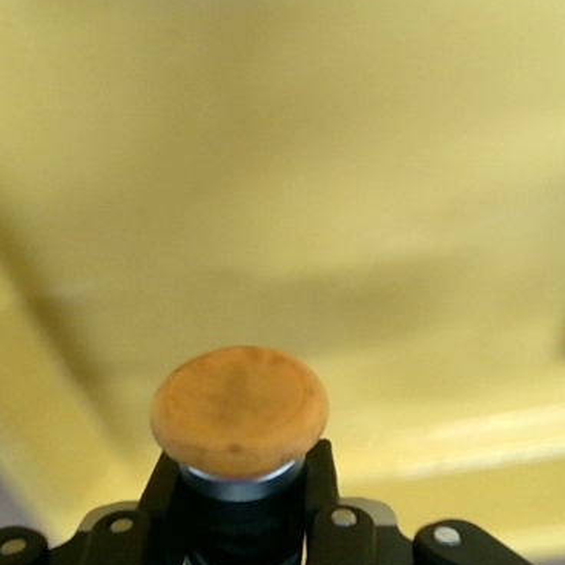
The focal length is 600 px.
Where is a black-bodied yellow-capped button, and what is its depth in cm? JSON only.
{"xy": [240, 415], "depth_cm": 12.6}
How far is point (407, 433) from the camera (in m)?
0.234
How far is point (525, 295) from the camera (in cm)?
19.5
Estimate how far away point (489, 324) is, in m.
0.202
